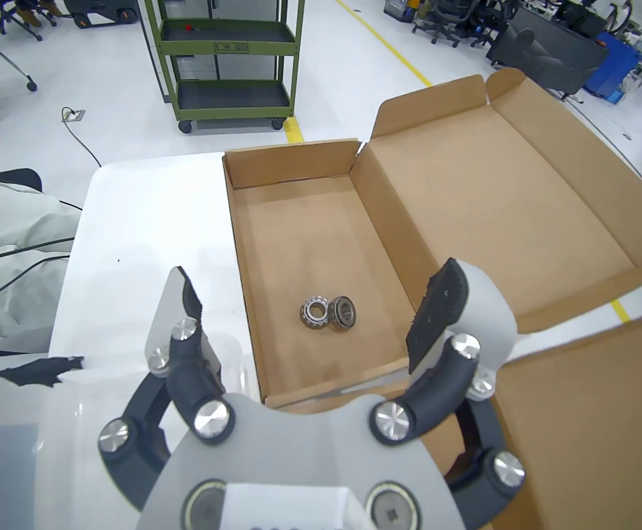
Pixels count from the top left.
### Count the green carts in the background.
One

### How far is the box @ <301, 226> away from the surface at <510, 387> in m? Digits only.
0.294

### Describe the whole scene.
A grey gripper with dark linkages reaches over an open brown cardboard box holding small metal parts, next to a white table surface. Behind it is a pale floor with yellow lines, a green wheeled cart and some office chairs and equipment. Another piece of brown cardboard is at the lower right.

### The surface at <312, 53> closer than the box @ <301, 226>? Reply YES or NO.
NO

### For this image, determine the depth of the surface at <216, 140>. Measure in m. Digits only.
1.300

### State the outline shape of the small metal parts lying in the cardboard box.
Round, like rings

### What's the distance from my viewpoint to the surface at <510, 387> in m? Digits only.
0.195

